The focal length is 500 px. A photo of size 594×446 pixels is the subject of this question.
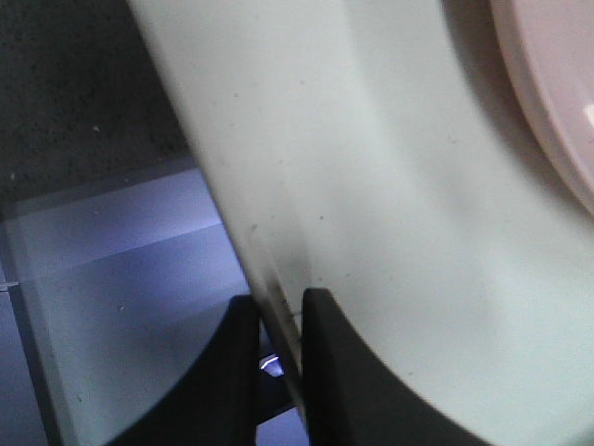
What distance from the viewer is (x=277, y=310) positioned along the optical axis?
0.431 feet

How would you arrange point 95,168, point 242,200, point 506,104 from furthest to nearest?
point 95,168 > point 506,104 > point 242,200

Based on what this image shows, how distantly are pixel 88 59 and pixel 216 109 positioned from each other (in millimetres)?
130

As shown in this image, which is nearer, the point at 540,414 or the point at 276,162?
the point at 276,162

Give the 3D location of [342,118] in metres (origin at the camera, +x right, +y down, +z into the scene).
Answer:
(0.013, -0.031, 0.146)

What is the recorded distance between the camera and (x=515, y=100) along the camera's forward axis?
16.4 cm

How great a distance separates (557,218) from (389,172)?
0.204 ft

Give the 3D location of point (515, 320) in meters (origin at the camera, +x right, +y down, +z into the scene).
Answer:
(0.069, 0.031, 0.164)

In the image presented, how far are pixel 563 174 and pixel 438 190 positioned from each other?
40 mm

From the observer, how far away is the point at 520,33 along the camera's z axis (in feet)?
0.49

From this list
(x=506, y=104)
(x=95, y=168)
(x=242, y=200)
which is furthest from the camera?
(x=95, y=168)

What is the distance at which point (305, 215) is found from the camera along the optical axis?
0.470 ft

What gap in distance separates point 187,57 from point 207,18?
0.01 m

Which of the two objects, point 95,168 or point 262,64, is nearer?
point 262,64

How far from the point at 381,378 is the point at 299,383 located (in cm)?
4.1

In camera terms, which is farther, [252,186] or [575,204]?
[575,204]

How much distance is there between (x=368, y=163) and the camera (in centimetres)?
14.8

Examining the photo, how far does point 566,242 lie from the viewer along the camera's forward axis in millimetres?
170

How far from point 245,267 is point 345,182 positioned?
0.132 ft

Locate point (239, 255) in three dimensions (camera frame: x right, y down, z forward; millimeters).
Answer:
(-15, 8, 128)

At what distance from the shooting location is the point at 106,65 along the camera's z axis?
0.774 ft

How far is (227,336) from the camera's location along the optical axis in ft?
0.31

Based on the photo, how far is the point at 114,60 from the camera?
9.34 inches
